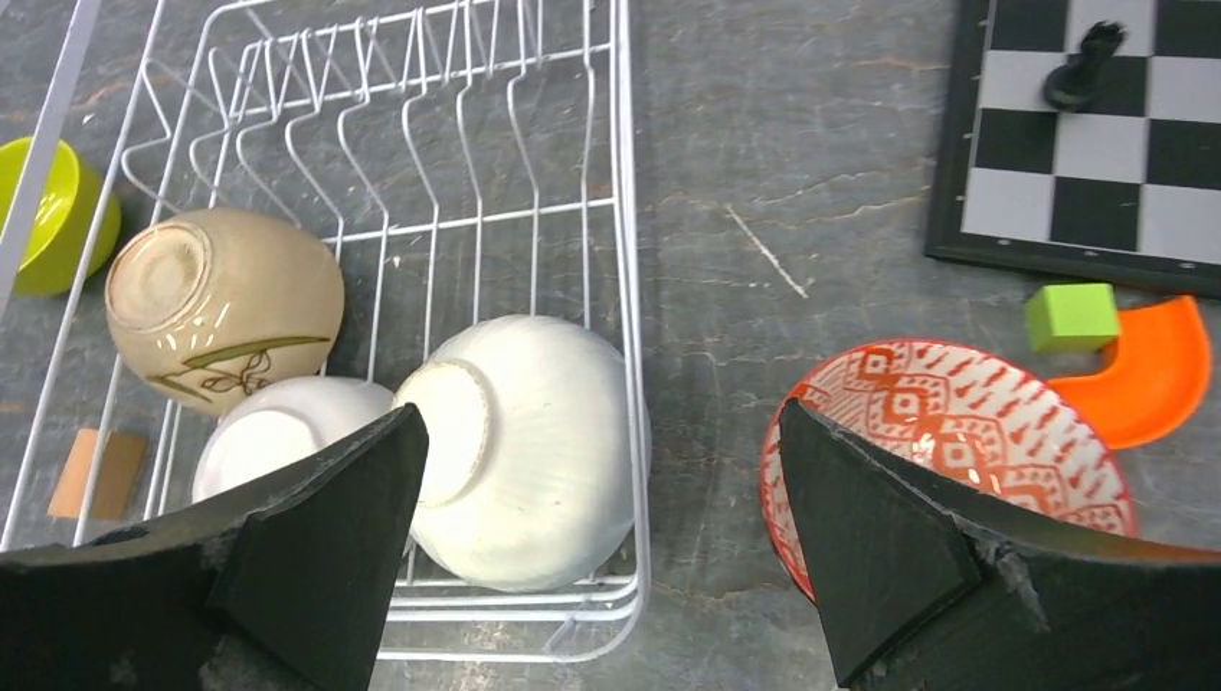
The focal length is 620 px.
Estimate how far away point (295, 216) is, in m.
0.409
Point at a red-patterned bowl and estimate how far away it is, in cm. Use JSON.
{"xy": [951, 434], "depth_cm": 25.5}
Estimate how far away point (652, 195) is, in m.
0.358
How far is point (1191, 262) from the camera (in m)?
0.266
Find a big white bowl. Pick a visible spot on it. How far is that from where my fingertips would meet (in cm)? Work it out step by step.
Where the fingertips would meet: at (600, 417), depth ≈ 15.0 cm
Big white bowl: at (534, 448), depth ≈ 22.1 cm
Ahead = object depth - fingertip depth = 22.1 - 15.0 = 7.1 cm
Right of the fingertips ≈ -2.4 cm
Down from the fingertips ≈ 1.9 cm
Total distance = √(ahead² + right² + down²) = √(7.1² + (-2.4)² + 1.9²) = 7.7 cm
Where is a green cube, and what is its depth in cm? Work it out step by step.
Position in the image: (1071, 315)
Opposite edges: (1071, 283), (1074, 352)
Size in pixels = √((1074 - 1071)² + (352 - 283)²) = 69 px
Actual size ≈ 3.0 cm
Depth = focal length · actual size / size in pixels = 620 · 3.0 / 69 = 27.0 cm
